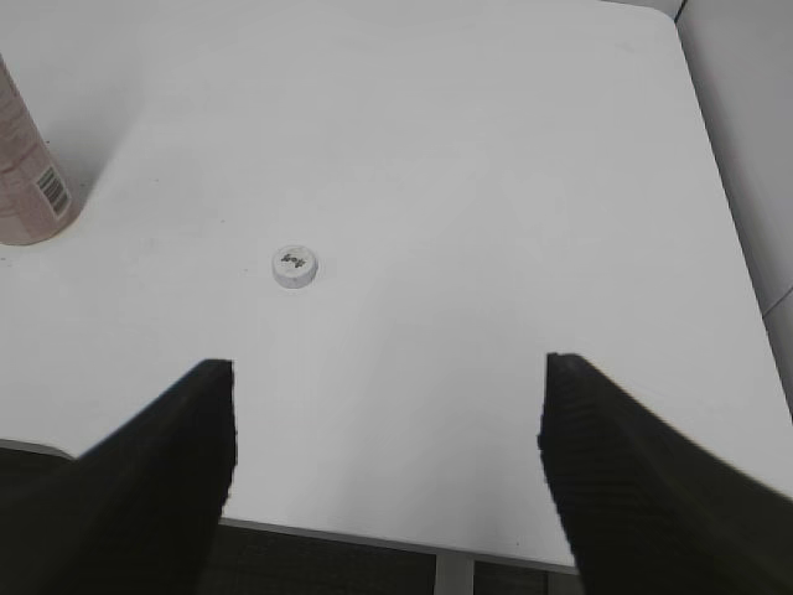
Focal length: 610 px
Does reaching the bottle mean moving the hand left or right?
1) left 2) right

1

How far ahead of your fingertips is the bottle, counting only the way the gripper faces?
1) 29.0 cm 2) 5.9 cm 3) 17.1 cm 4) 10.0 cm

1

